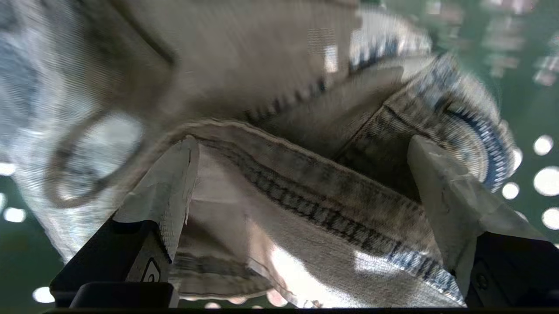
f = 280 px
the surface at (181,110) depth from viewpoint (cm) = 13.3
